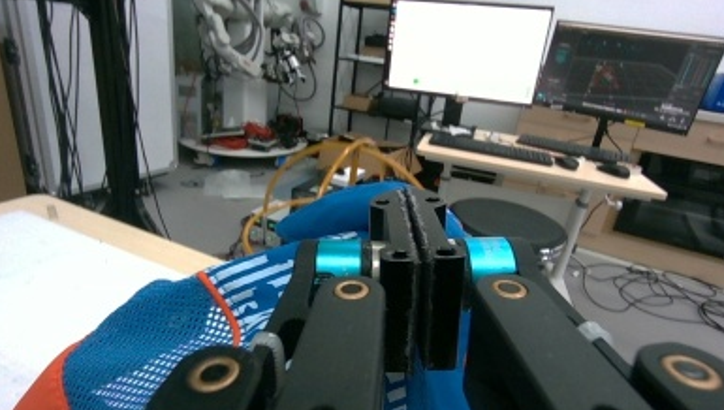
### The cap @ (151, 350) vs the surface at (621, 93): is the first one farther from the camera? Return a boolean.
False

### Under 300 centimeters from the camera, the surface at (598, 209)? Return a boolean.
True

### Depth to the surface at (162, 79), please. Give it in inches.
88.4 inches.

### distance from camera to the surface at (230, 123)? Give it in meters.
3.017 meters.

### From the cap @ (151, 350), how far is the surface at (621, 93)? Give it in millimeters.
1761 millimeters.

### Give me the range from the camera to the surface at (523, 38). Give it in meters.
1.503 meters.

